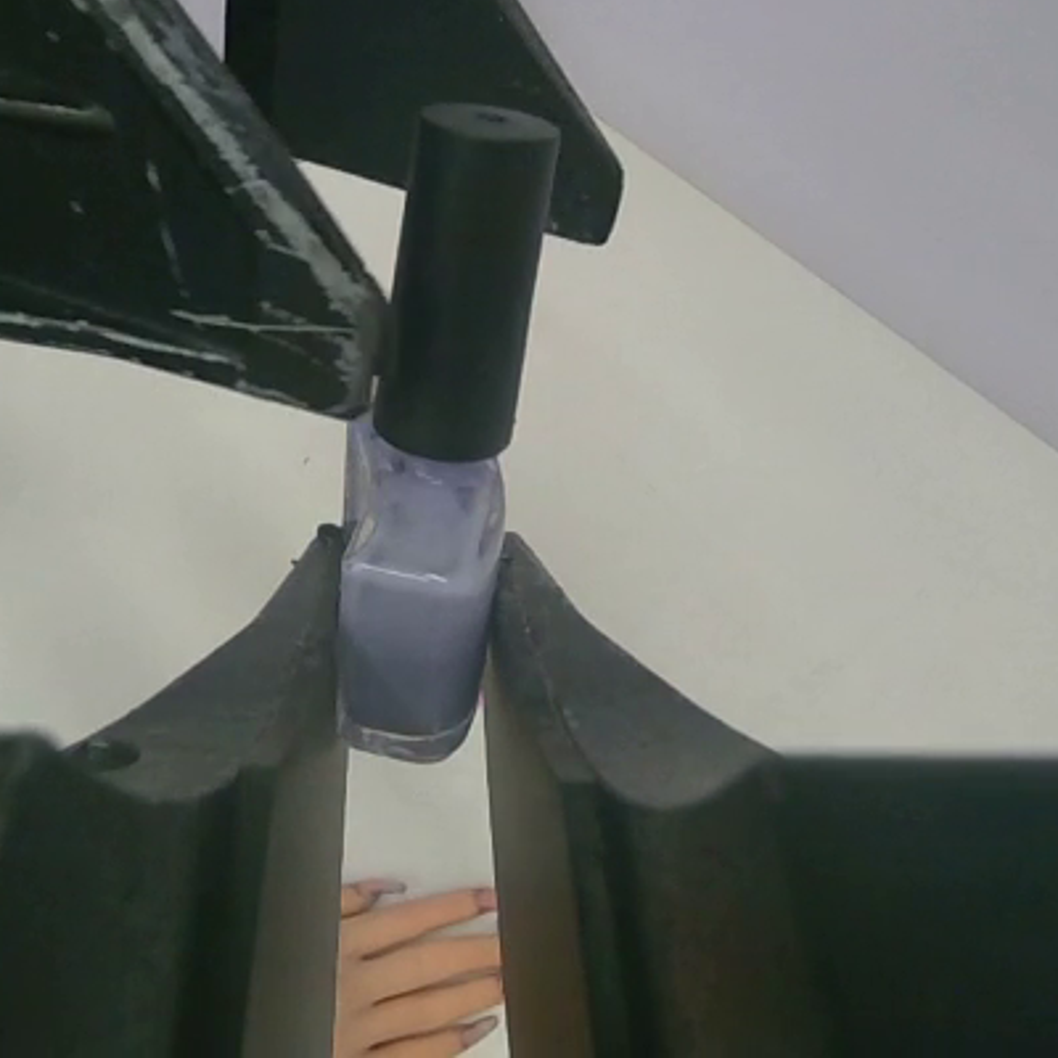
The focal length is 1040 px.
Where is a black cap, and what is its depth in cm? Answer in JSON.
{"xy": [466, 281], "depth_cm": 10.6}
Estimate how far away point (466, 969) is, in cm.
46.6
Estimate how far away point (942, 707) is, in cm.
57.6
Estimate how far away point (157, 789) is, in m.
0.065
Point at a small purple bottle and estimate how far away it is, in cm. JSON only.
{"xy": [416, 622], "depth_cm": 11.2}
